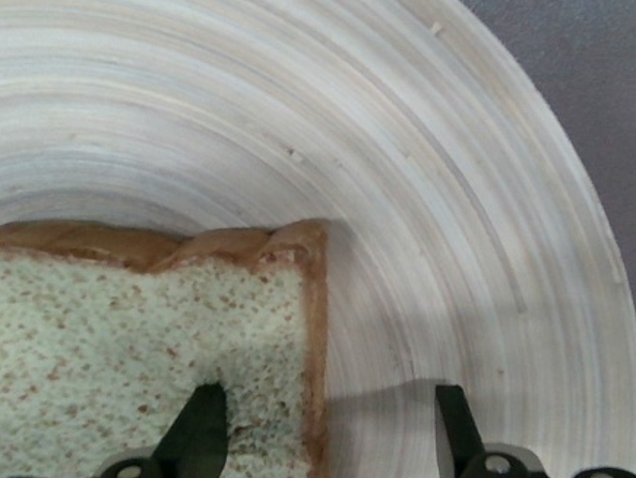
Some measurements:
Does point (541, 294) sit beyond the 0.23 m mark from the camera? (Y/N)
N.

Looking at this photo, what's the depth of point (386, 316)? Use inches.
6.1 in.

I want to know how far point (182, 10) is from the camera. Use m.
0.131 m.

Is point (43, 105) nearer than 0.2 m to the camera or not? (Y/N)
Y.

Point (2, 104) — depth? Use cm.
14.9 cm.

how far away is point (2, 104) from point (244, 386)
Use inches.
3.8 in.

